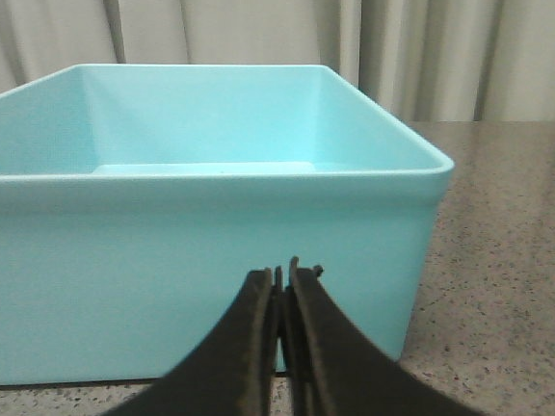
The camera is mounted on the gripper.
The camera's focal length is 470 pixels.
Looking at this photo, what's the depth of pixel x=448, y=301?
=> 27.5 cm.
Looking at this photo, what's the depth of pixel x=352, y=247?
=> 18.8 cm.
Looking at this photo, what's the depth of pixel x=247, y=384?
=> 6.8 cm.
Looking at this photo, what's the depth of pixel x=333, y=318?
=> 9.3 cm.
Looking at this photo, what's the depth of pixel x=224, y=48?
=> 63.2 cm.
